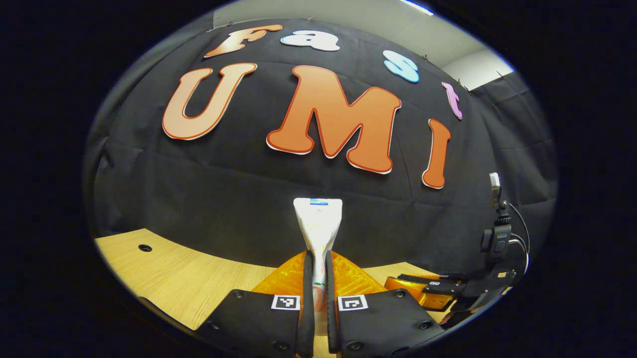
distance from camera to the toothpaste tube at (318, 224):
5.5 inches
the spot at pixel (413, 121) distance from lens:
19.9 inches
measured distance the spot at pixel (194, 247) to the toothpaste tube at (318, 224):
19.7 inches
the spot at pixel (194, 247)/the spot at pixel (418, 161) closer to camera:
the spot at pixel (194, 247)
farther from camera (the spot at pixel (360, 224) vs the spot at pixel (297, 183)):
the spot at pixel (360, 224)
